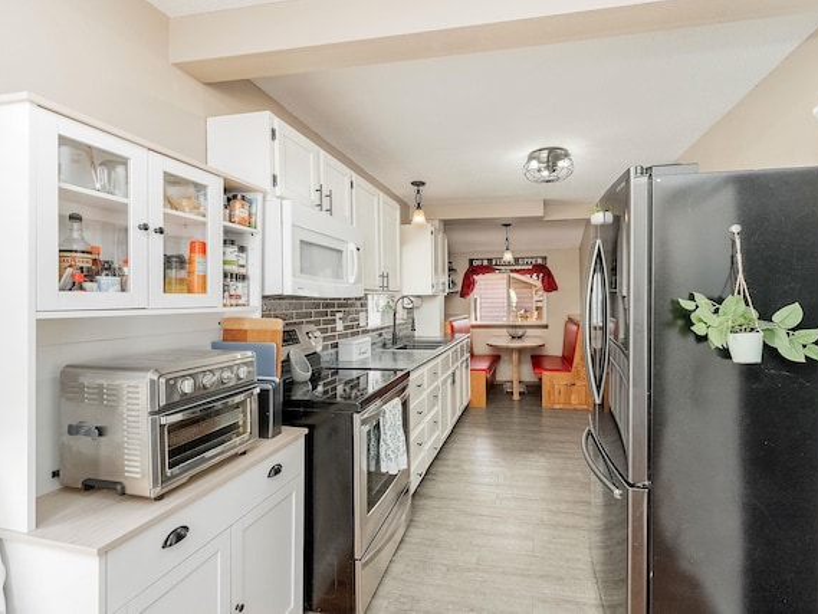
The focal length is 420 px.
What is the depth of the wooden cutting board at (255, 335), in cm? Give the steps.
Edge pixels: (221, 338), (283, 338)
Physical span ≈ 27.0 cm
Apparent span = 283 - 221 = 62 px
Depth = focal length × physical span / apparent span = 420 × 27.0 / 62 = 182.9 cm
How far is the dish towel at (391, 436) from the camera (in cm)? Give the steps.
Edge pixels: (389, 401), (394, 474)
Physical span ≈ 37.6 cm
Apparent span = √((394 - 389)² + (474 - 401)²) = 73 px
Depth = focal length × physical span / apparent span = 420 × 37.6 / 73 = 216.3 cm
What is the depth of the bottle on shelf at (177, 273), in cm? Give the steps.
Edge pixels: (175, 253), (175, 293)
Physical span ≈ 13.7 cm
Apparent span = 293 - 253 = 40 px
Depth = focal length × physical span / apparent span = 420 × 13.7 / 40 = 143.8 cm
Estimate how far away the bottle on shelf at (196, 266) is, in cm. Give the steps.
Edge pixels: (197, 239), (196, 293)
Physical span ≈ 20.0 cm
Apparent span = √((197 - 196)² + (293 - 239)²) = 54 px
Depth = focal length × physical span / apparent span = 420 × 20.0 / 54 = 155.6 cm
